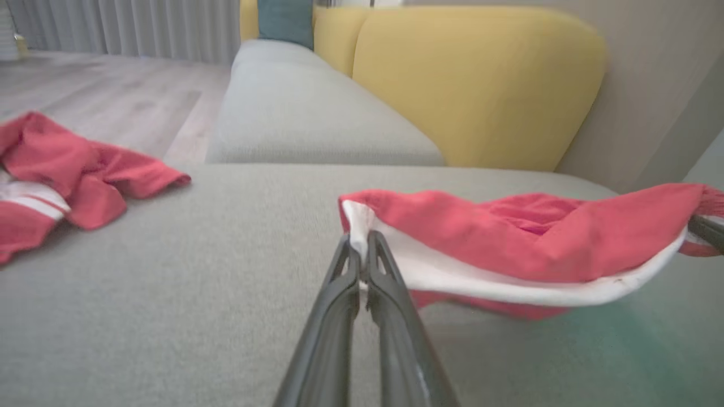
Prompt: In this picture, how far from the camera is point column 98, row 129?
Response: I'd say 1255 mm.

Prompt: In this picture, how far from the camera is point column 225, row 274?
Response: I'd say 224 mm.

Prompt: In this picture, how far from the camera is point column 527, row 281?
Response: I'd say 138 mm.

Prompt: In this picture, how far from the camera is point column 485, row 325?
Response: I'd say 224 mm.

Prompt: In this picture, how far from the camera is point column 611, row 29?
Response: I'd say 644 mm.

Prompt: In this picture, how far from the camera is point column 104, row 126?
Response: I'd say 1288 mm.

